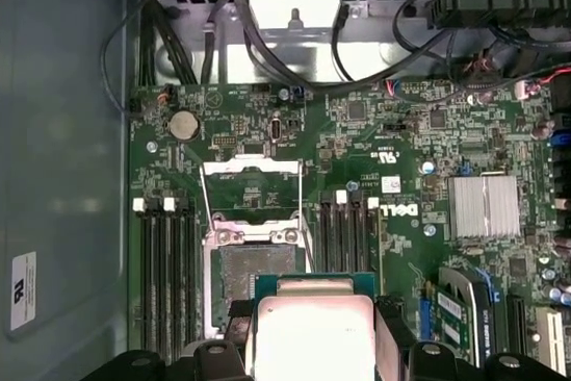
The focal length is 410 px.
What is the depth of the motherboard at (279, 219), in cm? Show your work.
Real span ≈ 29.6 cm
Endpoints: (131, 214), (556, 230)
Span in pixels = √((556 − 131)² + (230 − 214)²) = 425 px
Distance from the camera = focal length × real span ÷ span in pixels = 410 × 29.6 ÷ 425 = 28.6 cm
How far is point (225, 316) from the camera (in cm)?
28.0
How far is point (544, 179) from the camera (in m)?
0.293
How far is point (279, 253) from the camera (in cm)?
28.3
